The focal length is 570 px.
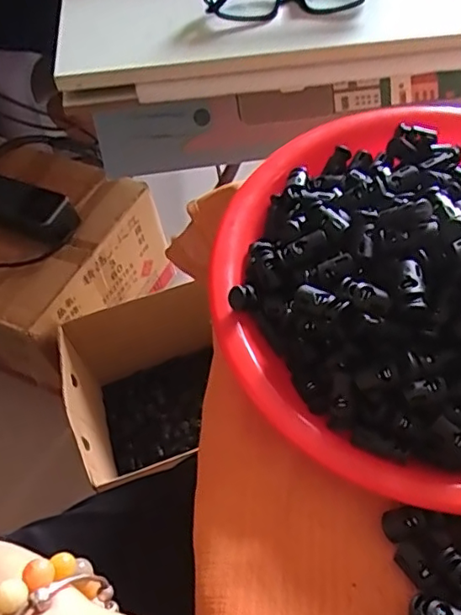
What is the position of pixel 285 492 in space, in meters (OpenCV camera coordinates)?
(0.026, 0.088, 0.264)

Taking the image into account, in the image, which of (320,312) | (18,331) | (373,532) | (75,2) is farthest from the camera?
(18,331)

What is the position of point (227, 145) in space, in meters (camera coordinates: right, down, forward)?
(-0.002, -0.160, 0.580)

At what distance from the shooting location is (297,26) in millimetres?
461

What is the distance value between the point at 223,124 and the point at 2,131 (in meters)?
0.49

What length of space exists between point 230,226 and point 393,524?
7.18 inches

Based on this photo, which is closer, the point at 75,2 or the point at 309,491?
the point at 309,491

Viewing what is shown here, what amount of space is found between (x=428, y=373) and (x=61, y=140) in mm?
846

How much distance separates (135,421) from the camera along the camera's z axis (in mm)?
816

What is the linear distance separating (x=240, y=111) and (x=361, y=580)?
17.13 inches

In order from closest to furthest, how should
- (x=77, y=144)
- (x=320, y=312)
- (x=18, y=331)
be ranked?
1. (x=320, y=312)
2. (x=18, y=331)
3. (x=77, y=144)

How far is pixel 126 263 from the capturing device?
2.775ft

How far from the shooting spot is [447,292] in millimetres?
260

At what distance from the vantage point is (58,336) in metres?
0.73

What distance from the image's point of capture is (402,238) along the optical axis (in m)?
0.27

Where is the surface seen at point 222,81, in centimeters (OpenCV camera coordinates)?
(-0.5, -17.3, 45.4)

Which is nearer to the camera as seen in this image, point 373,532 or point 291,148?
point 373,532

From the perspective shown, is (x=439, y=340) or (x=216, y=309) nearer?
(x=439, y=340)

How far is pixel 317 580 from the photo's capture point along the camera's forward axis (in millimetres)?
243

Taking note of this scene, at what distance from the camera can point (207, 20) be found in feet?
1.56

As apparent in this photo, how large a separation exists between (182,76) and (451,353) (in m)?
0.31

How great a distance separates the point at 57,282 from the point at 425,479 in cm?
60.5

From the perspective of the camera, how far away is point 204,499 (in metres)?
0.28
